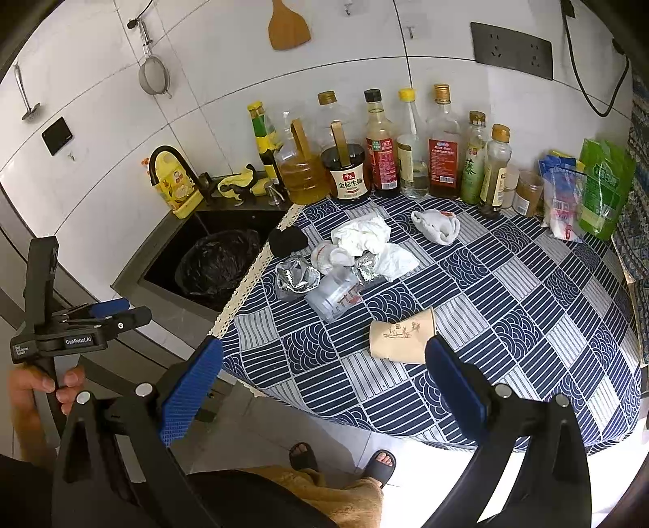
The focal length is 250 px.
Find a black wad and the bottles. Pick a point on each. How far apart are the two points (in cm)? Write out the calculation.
Black wad: at (287, 242), depth ≈ 46.7 cm
Bottles: at (405, 154), depth ≈ 42.1 cm
Difference in the image plane ≈ 28.0 cm
Depth difference = 46.7 − 42.1 = 4.6 cm
Total distance = √(difference in the image plane² + depth difference²) = √(28.0² + 4.6²) = 28.4 cm
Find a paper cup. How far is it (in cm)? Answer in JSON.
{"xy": [402, 336], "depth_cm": 28.1}
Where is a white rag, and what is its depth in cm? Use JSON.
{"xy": [435, 225], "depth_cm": 38.1}
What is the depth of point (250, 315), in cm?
41.3
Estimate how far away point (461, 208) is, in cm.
44.8
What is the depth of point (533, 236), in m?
0.362
